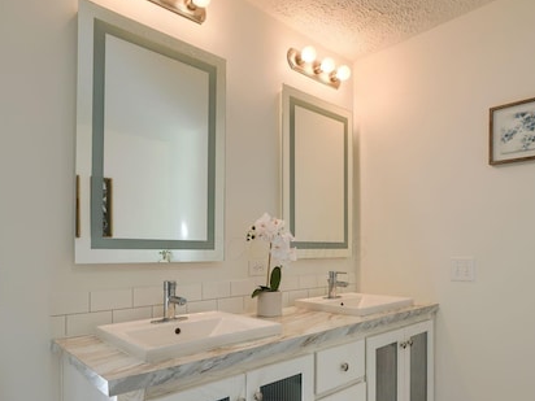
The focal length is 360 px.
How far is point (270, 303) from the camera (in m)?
1.612
